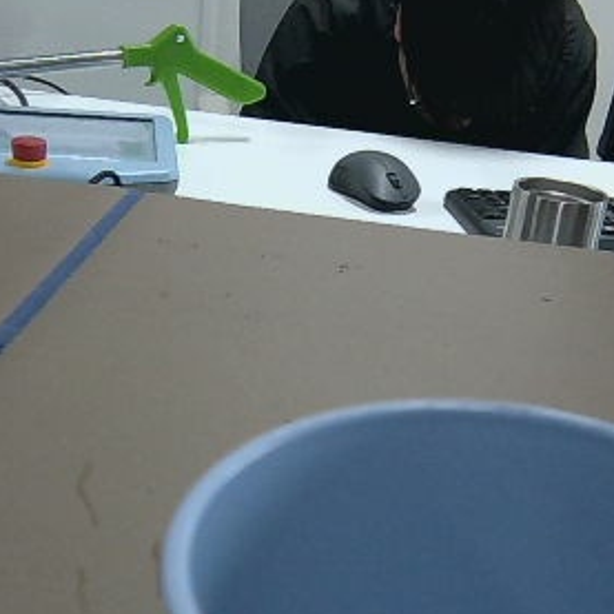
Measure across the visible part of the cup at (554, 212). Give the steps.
True span ≈ 5.6 cm
Edges: (507, 205), (602, 219)
Span in the image = √((602 - 507)² + (219 - 205)²) = 96 px
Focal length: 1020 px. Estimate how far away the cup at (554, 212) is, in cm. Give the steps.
Depth = focal length × true span / span in the image = 1020 × 5.6 / 96 = 59.5 cm
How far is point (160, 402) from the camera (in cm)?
36.7
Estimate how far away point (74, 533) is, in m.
0.292
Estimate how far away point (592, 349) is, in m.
0.455
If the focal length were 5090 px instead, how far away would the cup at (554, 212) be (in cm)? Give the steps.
Depth = focal length × true span / span in the image = 5090 × 5.6 / 96 = 296.9 cm
